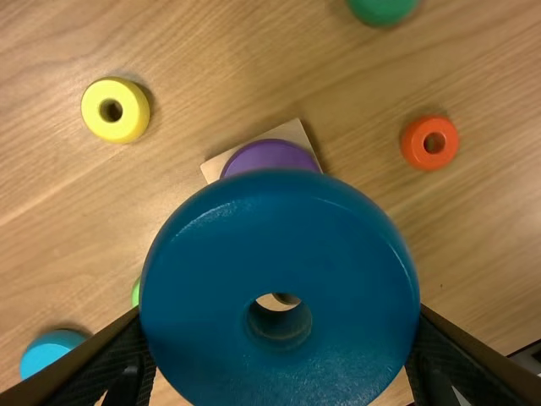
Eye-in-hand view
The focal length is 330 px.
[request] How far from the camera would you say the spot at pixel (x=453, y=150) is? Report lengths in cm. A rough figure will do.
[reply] 26
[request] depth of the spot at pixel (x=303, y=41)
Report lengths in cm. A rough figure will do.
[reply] 25
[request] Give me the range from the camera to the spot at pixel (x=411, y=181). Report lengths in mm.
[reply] 281
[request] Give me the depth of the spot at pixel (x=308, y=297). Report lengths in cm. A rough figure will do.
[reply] 7
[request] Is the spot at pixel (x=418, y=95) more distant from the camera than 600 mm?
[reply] No.
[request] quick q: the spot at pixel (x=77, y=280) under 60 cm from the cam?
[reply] Yes.
